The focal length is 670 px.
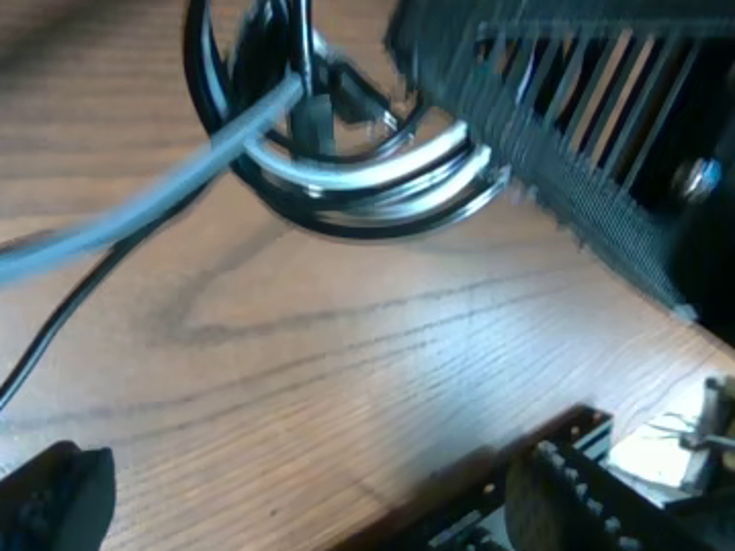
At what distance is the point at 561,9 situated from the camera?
0.117 meters

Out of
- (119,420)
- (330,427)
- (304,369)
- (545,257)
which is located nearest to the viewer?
(119,420)

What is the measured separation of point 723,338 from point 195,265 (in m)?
0.182

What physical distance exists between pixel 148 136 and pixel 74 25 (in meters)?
0.043

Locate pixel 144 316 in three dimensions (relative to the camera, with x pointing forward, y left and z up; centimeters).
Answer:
(23.9, 8.2, -1.5)

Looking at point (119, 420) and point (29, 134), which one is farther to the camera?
point (119, 420)

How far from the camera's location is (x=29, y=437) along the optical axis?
8.60 inches

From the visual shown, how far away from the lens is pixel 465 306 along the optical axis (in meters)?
0.387

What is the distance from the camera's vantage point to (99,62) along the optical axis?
0.671 ft

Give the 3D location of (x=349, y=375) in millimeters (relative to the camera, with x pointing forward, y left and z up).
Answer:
(329, 10, -49)

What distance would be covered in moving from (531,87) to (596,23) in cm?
1.5

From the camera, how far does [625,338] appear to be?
0.566 meters

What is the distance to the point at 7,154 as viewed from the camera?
0.628ft

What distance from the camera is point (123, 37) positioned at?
20.8cm

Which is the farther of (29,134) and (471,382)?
(471,382)

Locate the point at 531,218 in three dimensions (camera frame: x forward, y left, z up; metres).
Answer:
(0.416, -0.099, 0.035)

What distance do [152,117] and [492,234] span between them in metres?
0.223

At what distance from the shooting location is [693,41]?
117 mm

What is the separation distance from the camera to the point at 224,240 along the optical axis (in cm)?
25.7

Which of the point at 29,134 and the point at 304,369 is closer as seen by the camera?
the point at 29,134

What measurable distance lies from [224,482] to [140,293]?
99mm

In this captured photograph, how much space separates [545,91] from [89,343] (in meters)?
0.175

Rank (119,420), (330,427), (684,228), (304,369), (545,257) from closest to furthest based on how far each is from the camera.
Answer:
(684,228) → (119,420) → (304,369) → (330,427) → (545,257)
